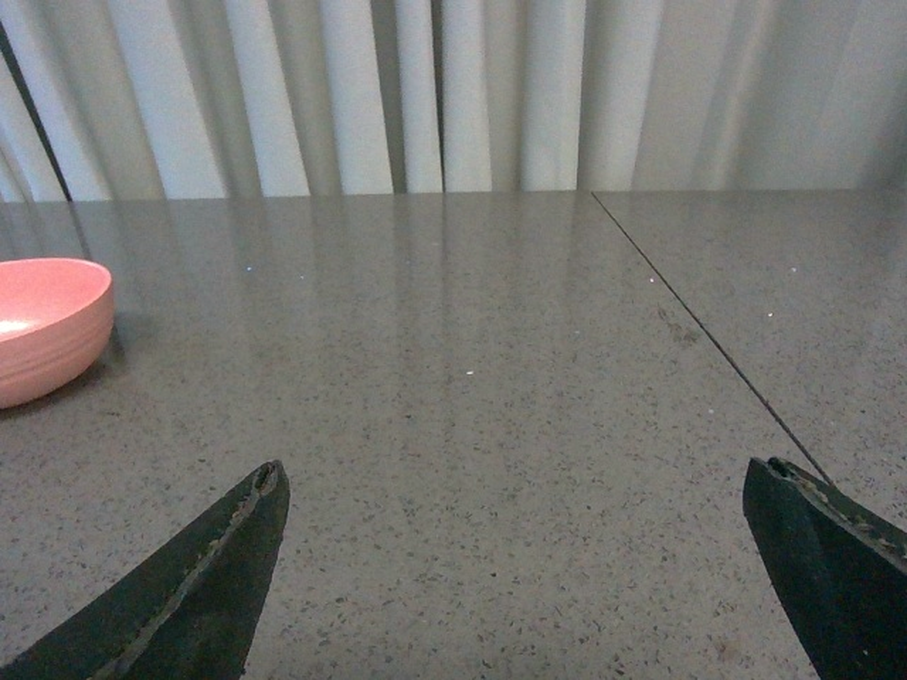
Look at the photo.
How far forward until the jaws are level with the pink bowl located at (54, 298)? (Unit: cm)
Close to 27.1 cm.
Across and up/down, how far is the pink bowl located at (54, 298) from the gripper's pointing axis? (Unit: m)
It's 0.283 m to the left and 0.093 m down.
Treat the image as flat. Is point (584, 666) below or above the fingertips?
In the image, point (584, 666) is below the fingertips.
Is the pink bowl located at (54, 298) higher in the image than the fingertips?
Yes.
